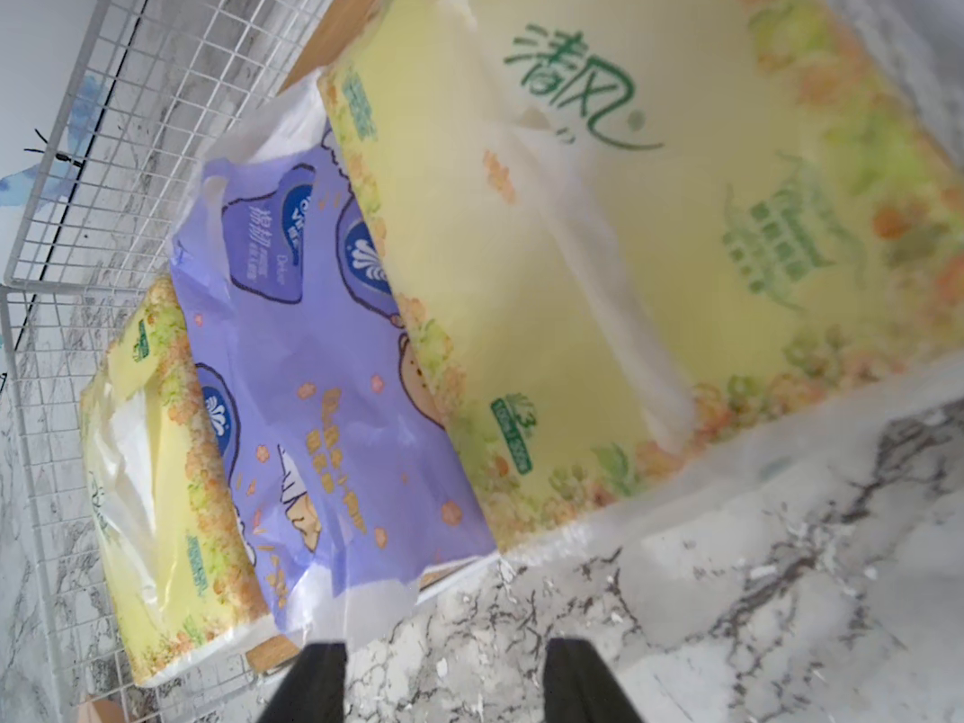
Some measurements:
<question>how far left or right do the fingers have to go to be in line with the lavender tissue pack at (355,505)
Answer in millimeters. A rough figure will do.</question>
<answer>left 16 mm</answer>
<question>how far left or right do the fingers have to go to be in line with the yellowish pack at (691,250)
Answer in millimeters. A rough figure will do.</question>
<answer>right 41 mm</answer>
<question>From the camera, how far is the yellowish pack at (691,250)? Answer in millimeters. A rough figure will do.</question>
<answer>around 95 mm</answer>
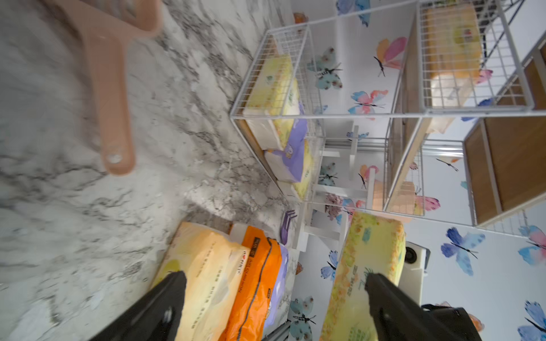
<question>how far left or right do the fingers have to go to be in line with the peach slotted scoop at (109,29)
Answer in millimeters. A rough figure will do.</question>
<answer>left 111 mm</answer>
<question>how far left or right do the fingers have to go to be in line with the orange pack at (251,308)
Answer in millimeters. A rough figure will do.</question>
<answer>left 33 mm</answer>
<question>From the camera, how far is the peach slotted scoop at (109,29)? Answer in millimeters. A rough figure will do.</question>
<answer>around 127 mm</answer>
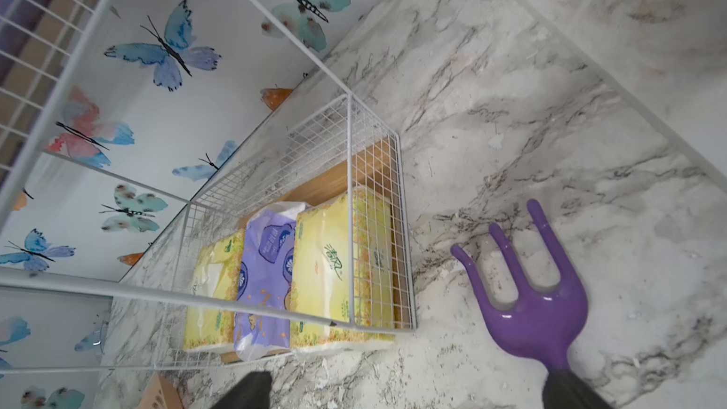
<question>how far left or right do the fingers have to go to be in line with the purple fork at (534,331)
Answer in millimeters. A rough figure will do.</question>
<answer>right 88 mm</answer>
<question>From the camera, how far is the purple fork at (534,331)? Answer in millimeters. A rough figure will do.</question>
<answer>around 210 mm</answer>
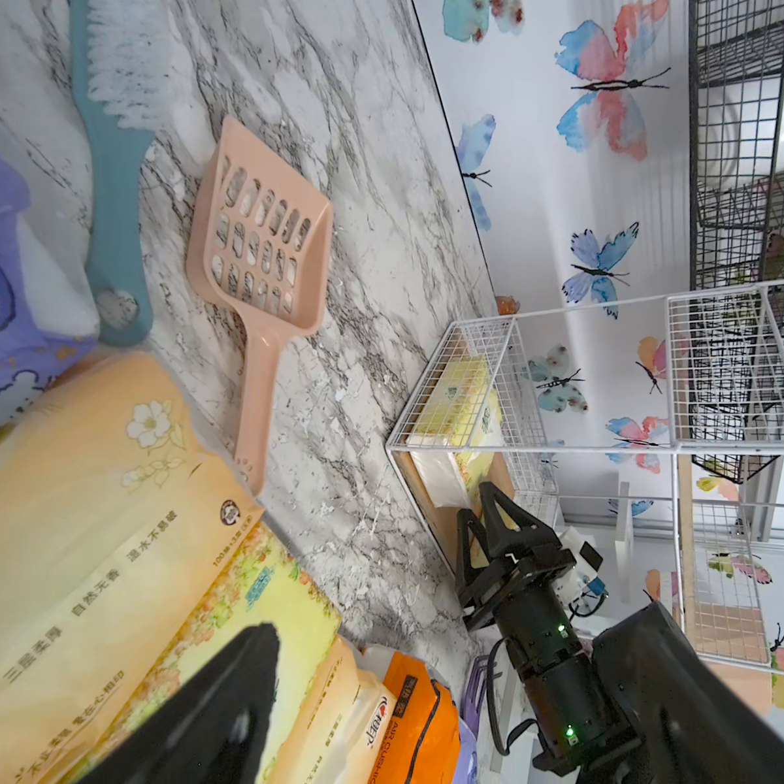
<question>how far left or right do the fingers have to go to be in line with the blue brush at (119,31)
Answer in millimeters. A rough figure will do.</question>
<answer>left 154 mm</answer>
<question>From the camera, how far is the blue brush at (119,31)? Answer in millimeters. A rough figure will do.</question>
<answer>around 202 mm</answer>
